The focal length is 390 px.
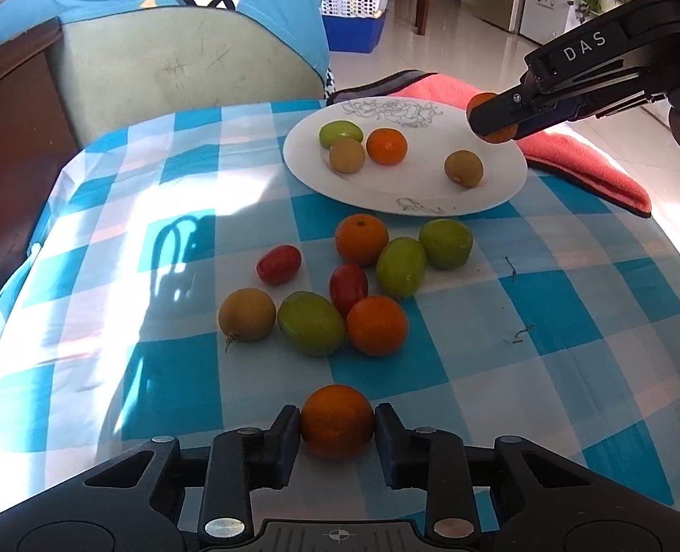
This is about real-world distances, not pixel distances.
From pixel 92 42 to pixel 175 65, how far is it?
0.108 m

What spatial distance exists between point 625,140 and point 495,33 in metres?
1.630

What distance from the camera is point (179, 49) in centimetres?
35.6

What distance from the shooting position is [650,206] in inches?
11.52

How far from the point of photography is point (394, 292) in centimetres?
20.7

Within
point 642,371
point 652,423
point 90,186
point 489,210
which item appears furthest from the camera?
point 90,186

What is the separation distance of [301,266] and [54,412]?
0.174 meters

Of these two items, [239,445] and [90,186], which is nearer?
[239,445]

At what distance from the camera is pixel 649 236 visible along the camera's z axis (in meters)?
0.278

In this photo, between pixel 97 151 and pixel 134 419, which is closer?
pixel 134 419

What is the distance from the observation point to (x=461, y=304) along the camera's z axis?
21.6 cm

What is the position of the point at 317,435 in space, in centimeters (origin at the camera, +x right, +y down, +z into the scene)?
(-0.8, 5.8, 13.5)

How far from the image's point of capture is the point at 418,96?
0.390 meters

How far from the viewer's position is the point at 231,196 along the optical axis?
292 millimetres

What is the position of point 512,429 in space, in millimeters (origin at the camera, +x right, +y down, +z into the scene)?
(84, 73, 166)

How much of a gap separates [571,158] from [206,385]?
1.163 feet

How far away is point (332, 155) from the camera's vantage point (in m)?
0.290

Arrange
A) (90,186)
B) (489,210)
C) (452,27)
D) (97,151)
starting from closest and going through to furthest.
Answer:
(489,210)
(90,186)
(97,151)
(452,27)

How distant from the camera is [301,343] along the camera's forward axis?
0.187 m

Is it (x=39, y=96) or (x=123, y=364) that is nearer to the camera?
(x=123, y=364)

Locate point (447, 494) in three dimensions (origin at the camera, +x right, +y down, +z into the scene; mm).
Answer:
(22, 43, 67)

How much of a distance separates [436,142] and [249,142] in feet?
0.583

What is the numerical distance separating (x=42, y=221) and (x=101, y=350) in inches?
7.77
